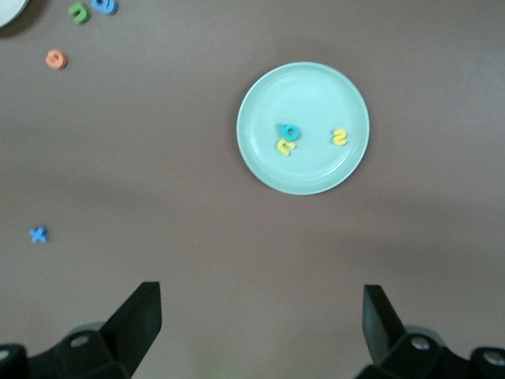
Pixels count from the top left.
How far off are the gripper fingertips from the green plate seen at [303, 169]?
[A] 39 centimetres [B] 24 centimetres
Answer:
[A]
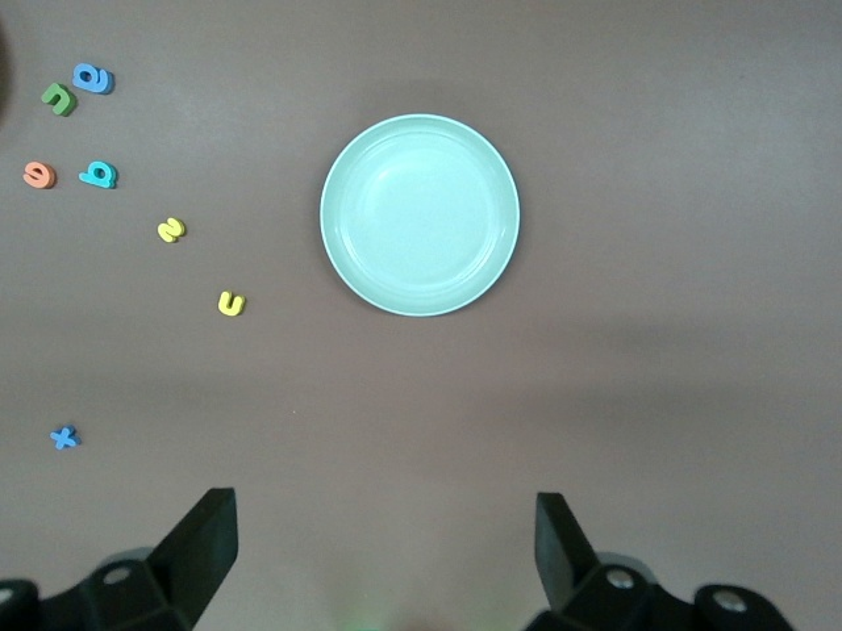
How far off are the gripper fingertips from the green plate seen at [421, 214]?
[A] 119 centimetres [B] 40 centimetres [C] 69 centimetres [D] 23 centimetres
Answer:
[B]
